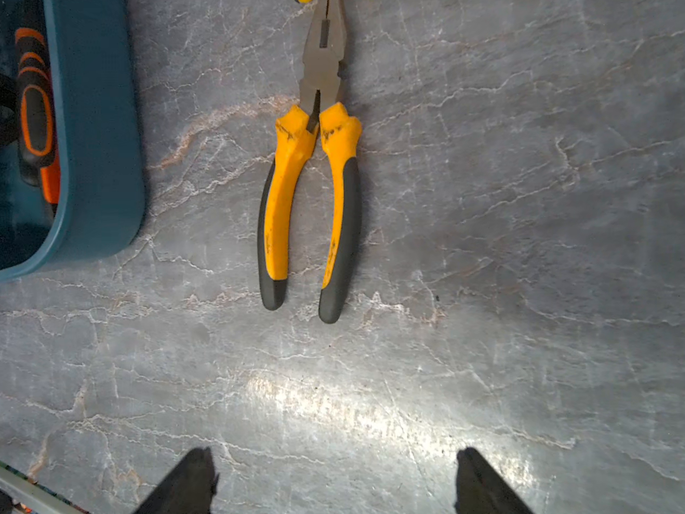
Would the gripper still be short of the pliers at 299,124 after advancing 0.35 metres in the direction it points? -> No.
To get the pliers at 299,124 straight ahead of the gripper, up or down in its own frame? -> Up.
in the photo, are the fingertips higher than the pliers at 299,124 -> No.
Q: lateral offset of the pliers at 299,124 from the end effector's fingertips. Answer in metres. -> Left: 0.017 metres.
